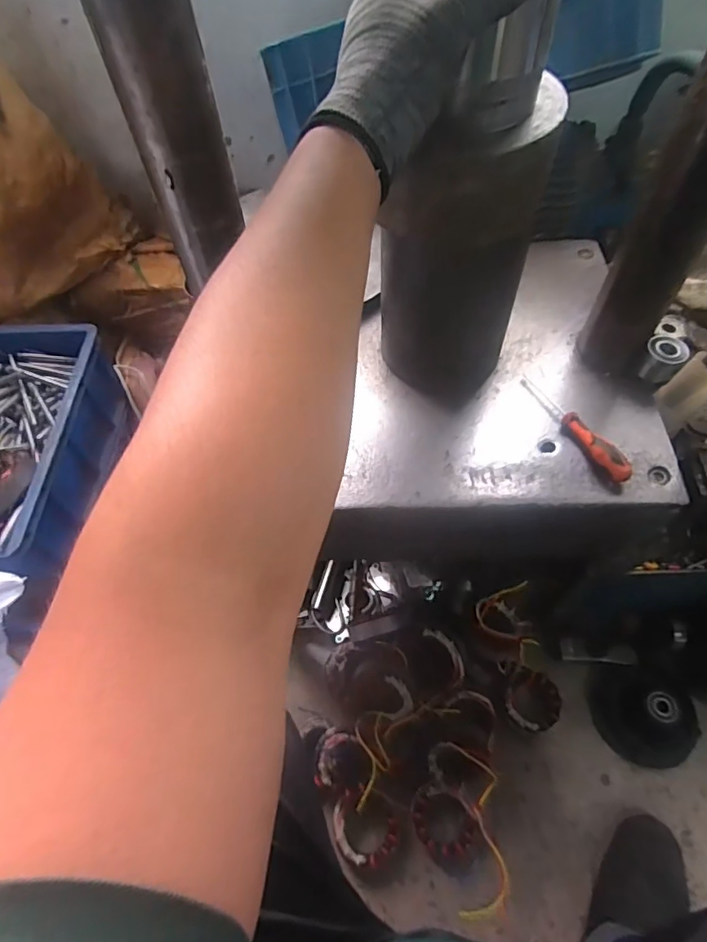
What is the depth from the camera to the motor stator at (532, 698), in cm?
77.9
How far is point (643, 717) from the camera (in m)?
0.744
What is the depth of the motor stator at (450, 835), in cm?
71.6
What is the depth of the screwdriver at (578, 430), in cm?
52.6
